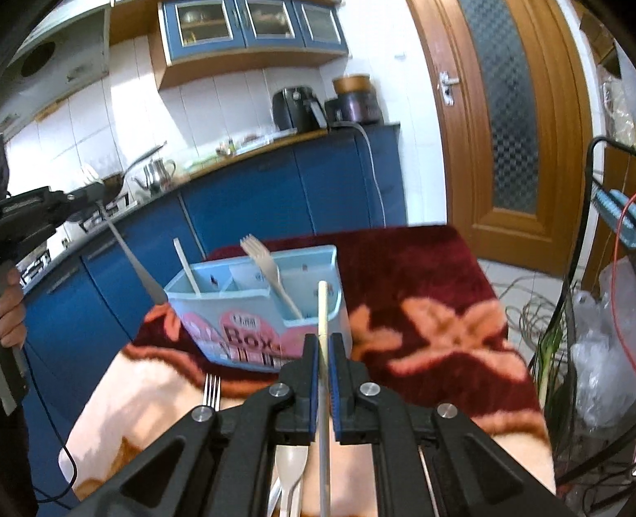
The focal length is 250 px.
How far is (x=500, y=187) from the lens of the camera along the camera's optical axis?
100.0 centimetres

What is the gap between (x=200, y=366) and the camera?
10.86 inches

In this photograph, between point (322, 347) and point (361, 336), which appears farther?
point (361, 336)

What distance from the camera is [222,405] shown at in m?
0.217

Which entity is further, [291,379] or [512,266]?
[512,266]

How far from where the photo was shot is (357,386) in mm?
79

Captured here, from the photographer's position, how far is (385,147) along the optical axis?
1298 mm

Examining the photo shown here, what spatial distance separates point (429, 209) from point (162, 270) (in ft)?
4.798

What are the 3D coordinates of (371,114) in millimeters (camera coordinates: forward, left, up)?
(1237, -299, 820)

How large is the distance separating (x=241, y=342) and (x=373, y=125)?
1312 millimetres

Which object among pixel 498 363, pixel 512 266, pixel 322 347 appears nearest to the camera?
pixel 322 347

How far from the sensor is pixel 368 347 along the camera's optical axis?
0.270 metres

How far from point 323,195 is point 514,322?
1.028 meters

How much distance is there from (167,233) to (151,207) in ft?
0.331

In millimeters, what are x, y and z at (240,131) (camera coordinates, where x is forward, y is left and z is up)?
(1234, 430, 717)

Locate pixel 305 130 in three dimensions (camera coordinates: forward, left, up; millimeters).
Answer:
(1137, 64, 638)

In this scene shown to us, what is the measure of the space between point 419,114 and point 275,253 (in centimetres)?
137.8

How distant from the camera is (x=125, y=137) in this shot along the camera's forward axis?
84.0 cm

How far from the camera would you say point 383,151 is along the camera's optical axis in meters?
1.293

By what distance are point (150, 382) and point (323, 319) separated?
298mm

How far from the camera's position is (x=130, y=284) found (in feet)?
2.065

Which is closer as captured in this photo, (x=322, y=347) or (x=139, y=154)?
(x=322, y=347)

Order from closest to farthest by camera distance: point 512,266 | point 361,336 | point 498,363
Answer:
point 498,363 → point 361,336 → point 512,266
